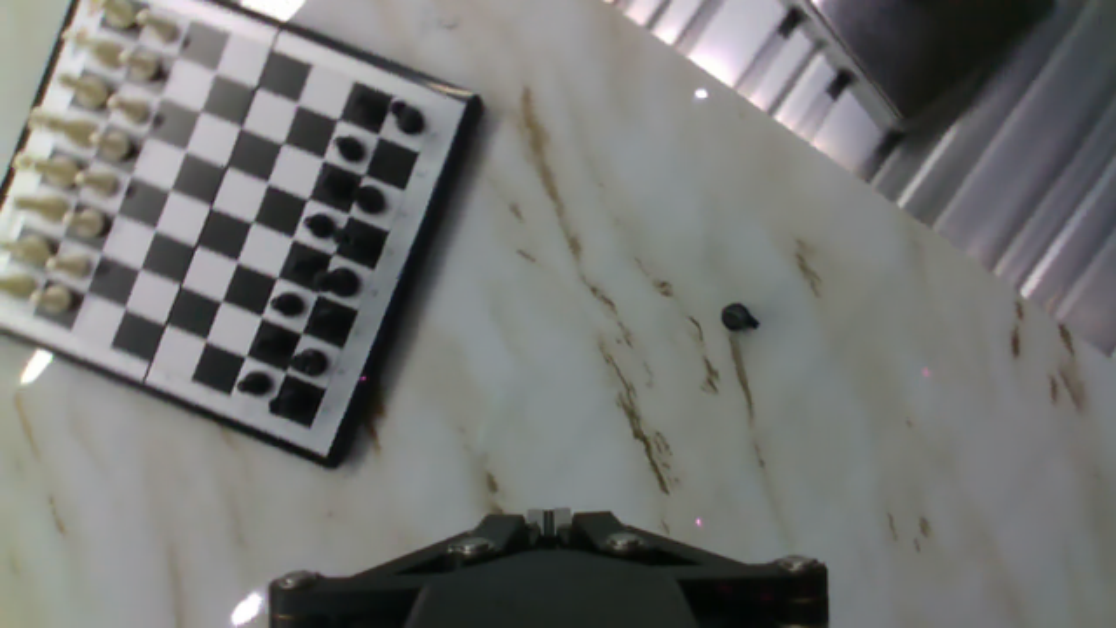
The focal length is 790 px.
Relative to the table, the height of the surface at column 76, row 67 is two centimetres.
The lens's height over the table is forty-two centimetres.
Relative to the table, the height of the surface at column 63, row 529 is zero centimetres.
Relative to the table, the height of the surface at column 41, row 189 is two centimetres.
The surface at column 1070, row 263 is zero centimetres above the table.
